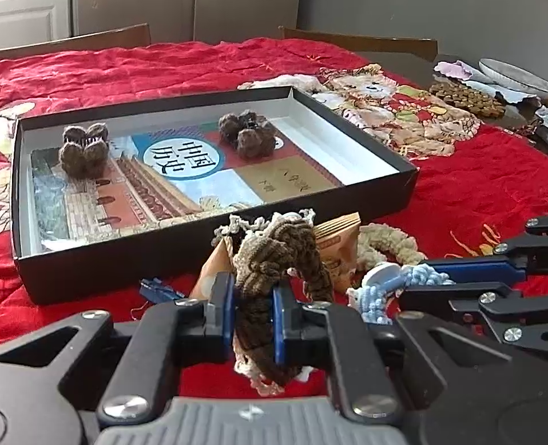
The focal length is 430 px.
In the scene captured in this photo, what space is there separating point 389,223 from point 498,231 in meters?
0.112

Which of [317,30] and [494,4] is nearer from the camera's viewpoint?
[494,4]

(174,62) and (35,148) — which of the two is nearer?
(35,148)

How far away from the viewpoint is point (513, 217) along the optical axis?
1.255 feet

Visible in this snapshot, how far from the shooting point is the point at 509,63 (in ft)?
3.151

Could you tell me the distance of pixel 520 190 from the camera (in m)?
0.430

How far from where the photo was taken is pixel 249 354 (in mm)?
147

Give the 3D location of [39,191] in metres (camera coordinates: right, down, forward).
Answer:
(-0.197, -0.023, 0.321)

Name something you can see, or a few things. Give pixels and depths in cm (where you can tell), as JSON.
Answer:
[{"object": "blue binder clip", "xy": [157, 293]}, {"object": "flat black box", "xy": [120, 270], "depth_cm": 25.3}, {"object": "brown crochet scrunchie", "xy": [280, 253], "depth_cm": 15.4}]

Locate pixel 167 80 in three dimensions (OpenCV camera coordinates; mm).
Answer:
(-154, -205, 581)

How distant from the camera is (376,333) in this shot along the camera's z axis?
0.096 meters

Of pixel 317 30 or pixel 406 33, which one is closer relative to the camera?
pixel 406 33

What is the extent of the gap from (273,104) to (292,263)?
36.9 centimetres

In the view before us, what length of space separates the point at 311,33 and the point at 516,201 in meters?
0.734

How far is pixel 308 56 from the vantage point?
0.748 m

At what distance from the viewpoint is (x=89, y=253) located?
23.6cm

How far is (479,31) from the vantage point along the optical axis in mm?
1020

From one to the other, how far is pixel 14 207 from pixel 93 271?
8.2cm
